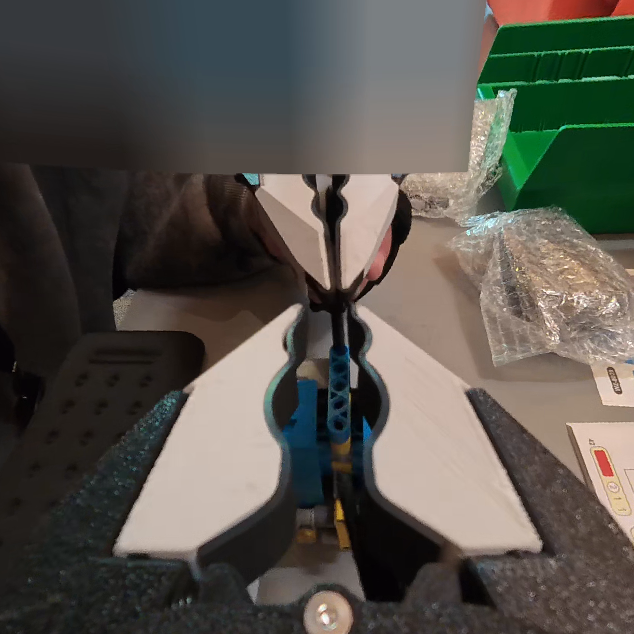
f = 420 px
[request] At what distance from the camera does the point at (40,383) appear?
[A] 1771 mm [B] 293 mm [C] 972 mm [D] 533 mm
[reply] [B] 293 mm
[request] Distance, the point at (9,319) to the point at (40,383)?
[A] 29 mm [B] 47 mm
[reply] [B] 47 mm
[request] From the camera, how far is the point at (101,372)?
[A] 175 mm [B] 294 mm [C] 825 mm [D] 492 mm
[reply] [B] 294 mm
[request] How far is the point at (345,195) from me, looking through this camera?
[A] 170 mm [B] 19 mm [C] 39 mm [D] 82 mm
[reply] [A] 170 mm
